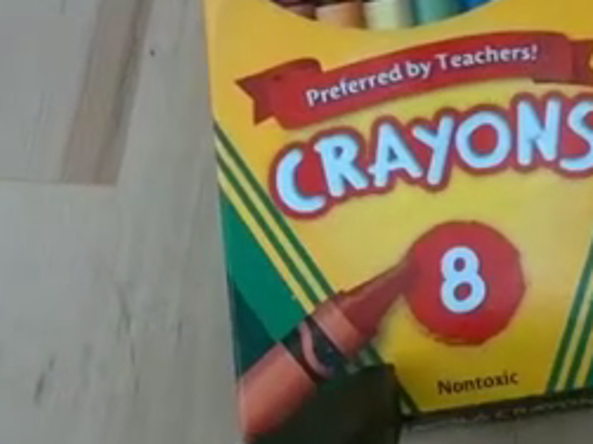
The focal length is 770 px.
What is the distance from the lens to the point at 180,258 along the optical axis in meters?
0.127

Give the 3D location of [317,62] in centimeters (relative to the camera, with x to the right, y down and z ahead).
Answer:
(0.4, -2.3, 11.5)

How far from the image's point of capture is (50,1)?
146 millimetres

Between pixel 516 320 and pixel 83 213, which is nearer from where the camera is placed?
pixel 516 320

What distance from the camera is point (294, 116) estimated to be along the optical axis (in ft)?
0.372

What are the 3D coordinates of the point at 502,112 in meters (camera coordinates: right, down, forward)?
(0.029, -0.016, 0.105)

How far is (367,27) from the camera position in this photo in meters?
0.115

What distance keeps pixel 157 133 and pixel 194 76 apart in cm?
1.1

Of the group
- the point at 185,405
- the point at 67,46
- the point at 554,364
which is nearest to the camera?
the point at 554,364

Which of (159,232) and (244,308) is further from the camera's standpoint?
(159,232)

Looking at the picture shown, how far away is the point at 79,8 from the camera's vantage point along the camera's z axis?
14.4 cm

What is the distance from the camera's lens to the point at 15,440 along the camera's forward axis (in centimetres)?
12.6

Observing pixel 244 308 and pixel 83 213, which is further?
pixel 83 213

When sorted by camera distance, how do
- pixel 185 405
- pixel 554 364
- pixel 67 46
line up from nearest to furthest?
1. pixel 554 364
2. pixel 185 405
3. pixel 67 46

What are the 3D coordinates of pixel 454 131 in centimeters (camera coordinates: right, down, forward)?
(2.2, -1.3, 10.6)

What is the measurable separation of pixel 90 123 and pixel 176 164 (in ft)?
0.055

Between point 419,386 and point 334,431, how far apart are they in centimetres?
2.1

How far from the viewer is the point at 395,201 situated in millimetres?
106

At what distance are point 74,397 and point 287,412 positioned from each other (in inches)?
1.52

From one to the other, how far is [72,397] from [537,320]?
7.2 cm

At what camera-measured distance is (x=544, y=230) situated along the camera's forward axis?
0.099 metres

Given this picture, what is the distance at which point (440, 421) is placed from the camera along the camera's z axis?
0.104 m

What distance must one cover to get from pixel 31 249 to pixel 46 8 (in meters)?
0.043
